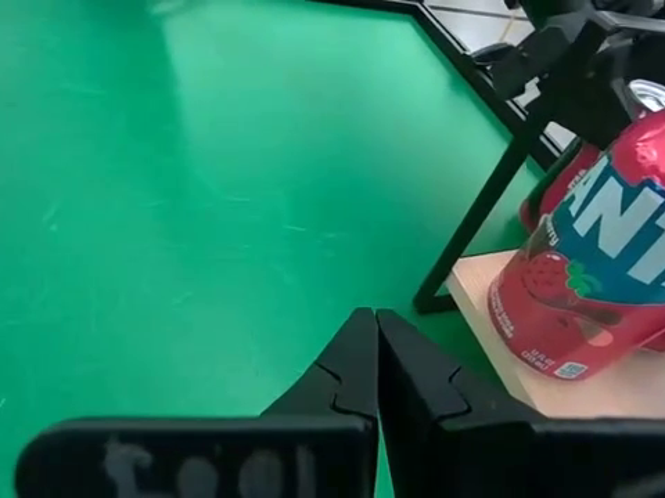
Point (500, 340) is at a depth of 223 mm.
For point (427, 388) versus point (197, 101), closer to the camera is point (427, 388).
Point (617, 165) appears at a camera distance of 159 mm.
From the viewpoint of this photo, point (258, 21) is 491 mm away.
